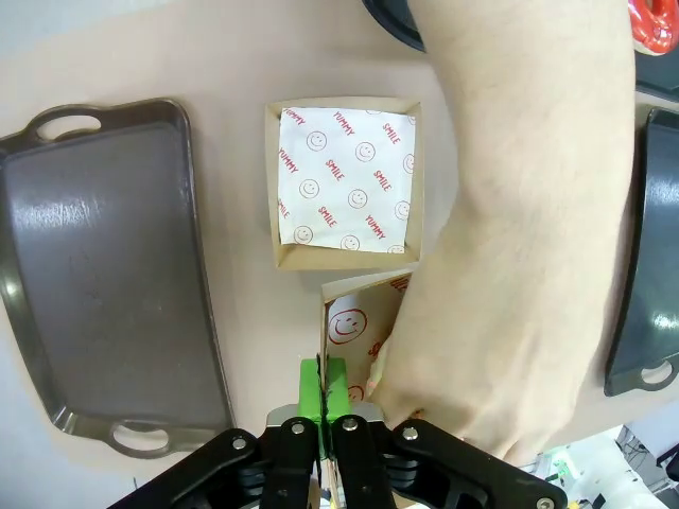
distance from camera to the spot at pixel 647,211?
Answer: ~368 millimetres.
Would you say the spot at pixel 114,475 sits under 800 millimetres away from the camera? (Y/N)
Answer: Y.
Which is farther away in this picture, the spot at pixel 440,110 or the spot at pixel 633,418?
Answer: The spot at pixel 633,418.
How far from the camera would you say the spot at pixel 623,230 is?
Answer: ~378 millimetres.
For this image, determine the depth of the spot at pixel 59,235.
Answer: ~347 millimetres.
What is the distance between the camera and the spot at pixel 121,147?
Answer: ~325 millimetres.
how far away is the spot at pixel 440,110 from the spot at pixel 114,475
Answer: ~651 millimetres.
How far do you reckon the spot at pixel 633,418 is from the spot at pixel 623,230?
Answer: ~380 millimetres.
